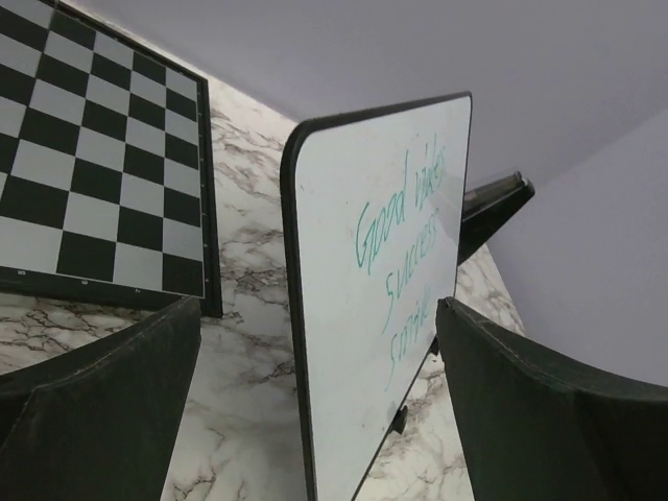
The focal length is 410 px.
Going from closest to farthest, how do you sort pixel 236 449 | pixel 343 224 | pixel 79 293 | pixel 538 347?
pixel 538 347 < pixel 343 224 < pixel 79 293 < pixel 236 449

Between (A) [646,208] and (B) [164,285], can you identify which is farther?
(A) [646,208]

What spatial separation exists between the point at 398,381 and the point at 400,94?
17.89 inches

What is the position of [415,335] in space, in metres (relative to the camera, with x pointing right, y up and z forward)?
(0.085, -0.086, 0.439)

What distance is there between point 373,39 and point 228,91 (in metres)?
0.211

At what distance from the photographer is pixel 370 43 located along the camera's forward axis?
56.1cm

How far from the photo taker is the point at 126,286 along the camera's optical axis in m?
0.298

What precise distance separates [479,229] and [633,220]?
0.397 meters

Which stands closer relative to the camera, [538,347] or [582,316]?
[538,347]

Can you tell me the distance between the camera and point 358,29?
1.774 feet

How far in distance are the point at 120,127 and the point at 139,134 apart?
0.017 meters

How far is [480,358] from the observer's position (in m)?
0.108

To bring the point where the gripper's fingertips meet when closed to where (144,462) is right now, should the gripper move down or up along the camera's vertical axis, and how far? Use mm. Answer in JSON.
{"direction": "down", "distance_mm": 35}

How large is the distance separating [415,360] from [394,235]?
19.7cm

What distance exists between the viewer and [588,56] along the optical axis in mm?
648

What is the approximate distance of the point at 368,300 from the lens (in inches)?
11.48

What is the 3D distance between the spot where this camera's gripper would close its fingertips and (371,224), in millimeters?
133

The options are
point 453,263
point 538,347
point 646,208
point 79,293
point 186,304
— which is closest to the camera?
point 538,347

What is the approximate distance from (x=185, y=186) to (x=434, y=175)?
0.788 ft

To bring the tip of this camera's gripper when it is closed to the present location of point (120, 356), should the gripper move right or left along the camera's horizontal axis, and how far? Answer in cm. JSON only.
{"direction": "left", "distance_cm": 4.3}

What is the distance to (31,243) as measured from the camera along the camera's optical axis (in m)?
0.268

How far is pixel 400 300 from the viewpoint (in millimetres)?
364

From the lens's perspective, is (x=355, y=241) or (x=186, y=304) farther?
(x=355, y=241)

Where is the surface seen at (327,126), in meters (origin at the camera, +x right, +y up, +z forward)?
(-0.005, 0.063, 0.199)

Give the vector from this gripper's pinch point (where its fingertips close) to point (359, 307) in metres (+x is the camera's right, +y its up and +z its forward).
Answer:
(0.022, -0.016, 0.128)

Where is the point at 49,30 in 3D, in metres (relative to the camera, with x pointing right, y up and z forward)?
(-0.262, 0.205, 0.369)

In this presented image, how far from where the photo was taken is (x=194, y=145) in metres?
0.422
